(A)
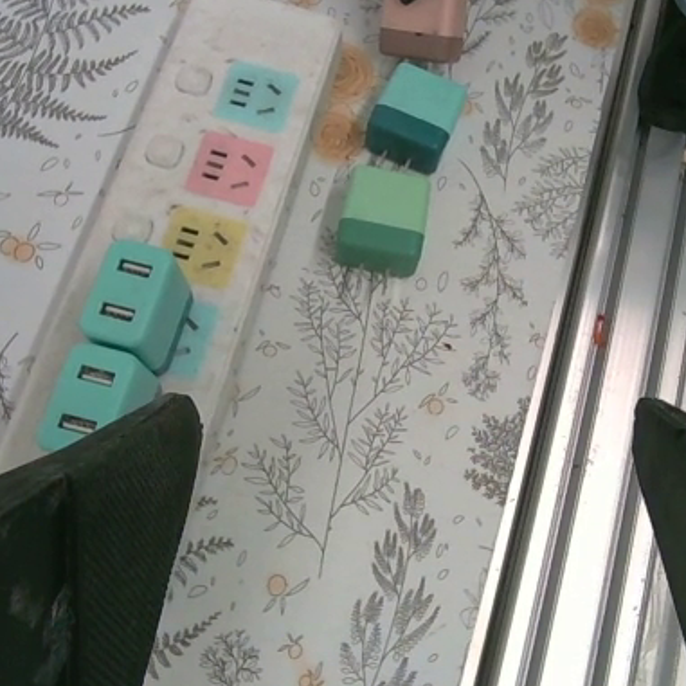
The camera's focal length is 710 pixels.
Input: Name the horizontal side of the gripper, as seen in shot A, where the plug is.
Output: left
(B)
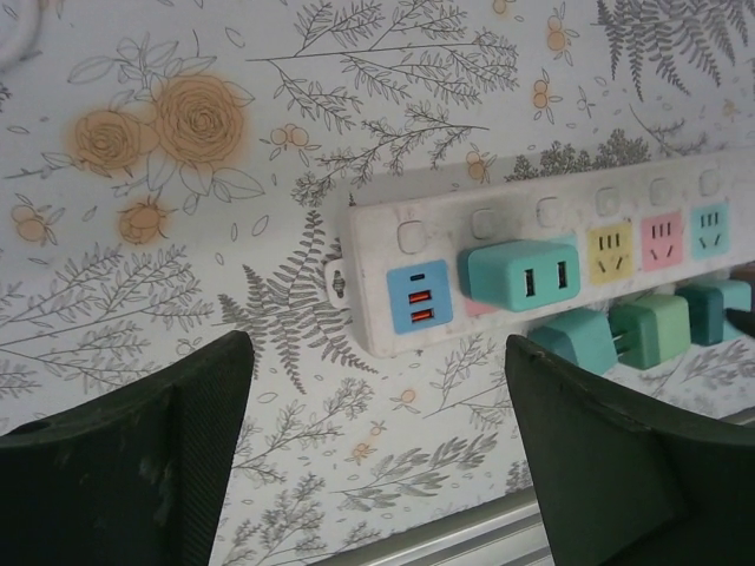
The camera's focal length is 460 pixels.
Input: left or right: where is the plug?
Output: right
